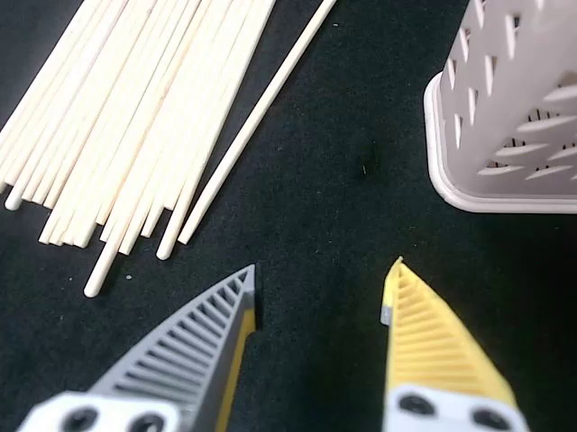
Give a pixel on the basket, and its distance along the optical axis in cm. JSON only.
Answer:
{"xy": [514, 108], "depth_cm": 11.9}

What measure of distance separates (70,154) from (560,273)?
220 millimetres

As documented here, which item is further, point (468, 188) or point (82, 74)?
point (82, 74)

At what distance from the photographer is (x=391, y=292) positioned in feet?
0.403

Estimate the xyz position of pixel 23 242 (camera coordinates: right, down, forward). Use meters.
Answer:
(-0.116, 0.014, 0.187)

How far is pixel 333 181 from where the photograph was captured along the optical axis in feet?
0.599

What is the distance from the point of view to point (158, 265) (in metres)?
0.177

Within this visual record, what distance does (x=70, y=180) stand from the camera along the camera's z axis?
194 mm

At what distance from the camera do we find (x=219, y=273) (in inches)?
6.81

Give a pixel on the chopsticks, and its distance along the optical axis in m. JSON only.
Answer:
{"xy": [136, 118], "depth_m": 0.202}

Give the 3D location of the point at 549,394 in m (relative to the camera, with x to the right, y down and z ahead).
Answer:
(0.097, 0.066, 0.146)

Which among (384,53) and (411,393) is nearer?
(411,393)

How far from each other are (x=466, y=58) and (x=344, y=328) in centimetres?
11.0

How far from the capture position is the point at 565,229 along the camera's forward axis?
0.545ft

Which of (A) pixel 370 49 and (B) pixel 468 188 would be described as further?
(A) pixel 370 49

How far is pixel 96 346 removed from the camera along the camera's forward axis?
0.168m

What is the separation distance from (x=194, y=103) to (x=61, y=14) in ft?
0.345

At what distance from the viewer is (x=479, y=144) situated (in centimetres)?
14.1

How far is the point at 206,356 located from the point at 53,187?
0.143 metres
